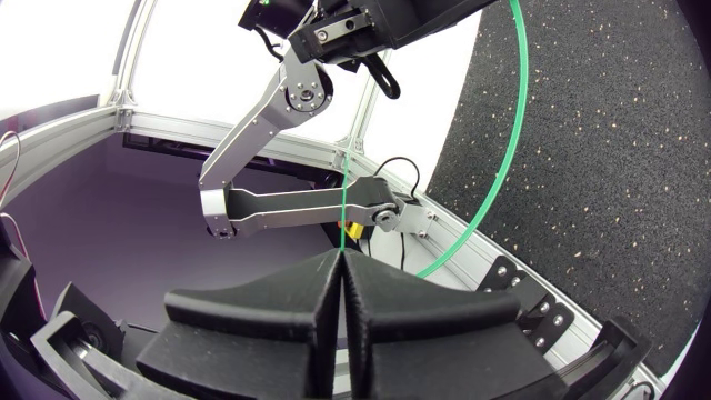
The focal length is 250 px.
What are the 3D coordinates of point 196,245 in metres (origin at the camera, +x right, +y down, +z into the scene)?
(-1.015, 0.392, 1.476)

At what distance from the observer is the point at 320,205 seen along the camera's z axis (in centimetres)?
41.2

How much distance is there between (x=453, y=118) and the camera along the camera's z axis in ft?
1.510

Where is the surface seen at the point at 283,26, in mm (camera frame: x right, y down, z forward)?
(-54, -143, 186)

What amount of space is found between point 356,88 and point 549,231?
678mm

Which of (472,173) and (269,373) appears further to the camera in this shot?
(472,173)

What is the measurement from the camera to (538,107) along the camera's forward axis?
0.296m

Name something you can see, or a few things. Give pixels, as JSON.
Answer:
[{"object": "tie", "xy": [513, 132]}]

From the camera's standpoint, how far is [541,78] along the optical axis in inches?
11.28

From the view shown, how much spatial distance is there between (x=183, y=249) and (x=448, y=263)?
160.4cm

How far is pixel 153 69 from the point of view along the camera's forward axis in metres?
0.498

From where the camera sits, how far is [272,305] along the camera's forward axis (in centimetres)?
4.4

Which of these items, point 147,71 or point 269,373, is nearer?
point 269,373

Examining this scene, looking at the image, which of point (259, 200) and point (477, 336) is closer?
point (477, 336)

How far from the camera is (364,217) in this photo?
0.408 metres

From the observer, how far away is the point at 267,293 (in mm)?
51

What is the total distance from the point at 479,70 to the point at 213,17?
2.242 feet

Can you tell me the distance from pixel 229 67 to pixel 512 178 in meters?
0.720
